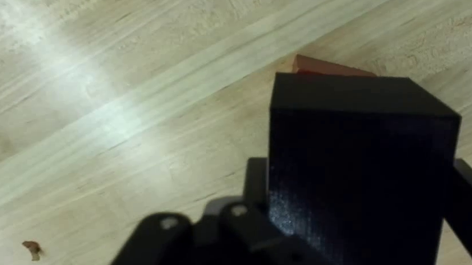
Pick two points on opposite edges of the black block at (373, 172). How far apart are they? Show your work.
Real size ≈ 6.1 cm
Endpoints: (268, 167), (448, 177)
Apparent size = sqrt((448 - 268)^2 + (177 - 167)^2) = 180 px
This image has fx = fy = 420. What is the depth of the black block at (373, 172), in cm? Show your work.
Distance from the camera = focal length * real size / apparent size = 420 * 6.1 / 180 = 14.2 cm
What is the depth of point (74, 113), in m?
0.277
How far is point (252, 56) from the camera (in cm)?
25.9
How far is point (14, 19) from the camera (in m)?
0.260
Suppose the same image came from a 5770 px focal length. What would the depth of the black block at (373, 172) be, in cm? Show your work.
Distance from the camera = focal length * real size / apparent size = 5770 * 6.1 / 180 = 195.5 cm
